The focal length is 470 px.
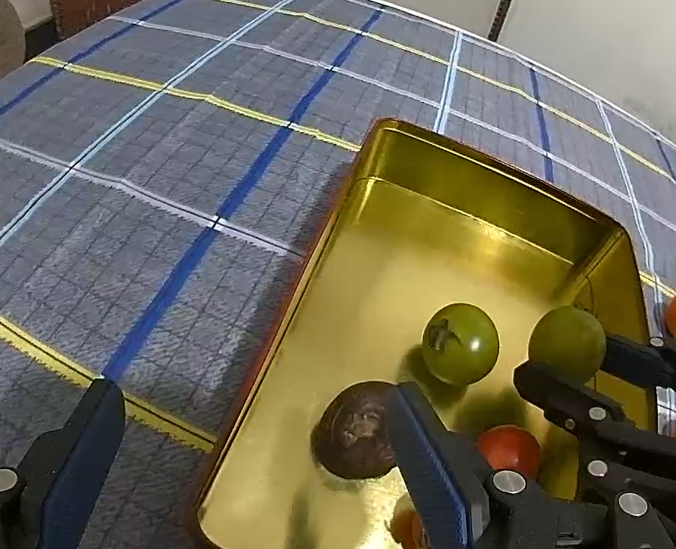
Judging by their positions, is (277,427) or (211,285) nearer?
(277,427)

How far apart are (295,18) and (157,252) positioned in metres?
0.348

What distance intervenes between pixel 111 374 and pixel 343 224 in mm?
144

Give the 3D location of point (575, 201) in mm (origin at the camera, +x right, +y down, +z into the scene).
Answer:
(146, -42, 254)

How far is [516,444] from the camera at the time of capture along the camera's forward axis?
0.173 meters

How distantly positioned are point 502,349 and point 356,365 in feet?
0.273

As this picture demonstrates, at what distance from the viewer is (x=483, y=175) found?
26.3cm

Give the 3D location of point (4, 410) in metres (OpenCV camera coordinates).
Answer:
(-0.137, 0.060, 0.152)

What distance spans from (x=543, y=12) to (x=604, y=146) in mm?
490

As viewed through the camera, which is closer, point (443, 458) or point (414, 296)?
point (443, 458)

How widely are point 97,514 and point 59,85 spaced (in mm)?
313

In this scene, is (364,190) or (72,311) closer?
(72,311)

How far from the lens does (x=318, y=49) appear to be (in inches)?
15.81

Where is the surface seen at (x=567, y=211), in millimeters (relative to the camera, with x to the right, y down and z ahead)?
(143, -37, 260)

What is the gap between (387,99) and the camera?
36.6 cm

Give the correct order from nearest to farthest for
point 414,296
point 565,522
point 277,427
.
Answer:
point 565,522 < point 277,427 < point 414,296

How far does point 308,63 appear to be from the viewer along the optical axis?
37.9 centimetres

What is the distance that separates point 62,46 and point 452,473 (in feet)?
1.455

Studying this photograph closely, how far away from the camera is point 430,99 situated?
0.384m

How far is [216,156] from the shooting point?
0.904ft

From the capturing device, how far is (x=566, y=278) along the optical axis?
0.280 m

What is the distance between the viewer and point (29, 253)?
201 millimetres

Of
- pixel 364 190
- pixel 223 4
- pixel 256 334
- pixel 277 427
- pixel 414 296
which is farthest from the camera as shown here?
pixel 223 4
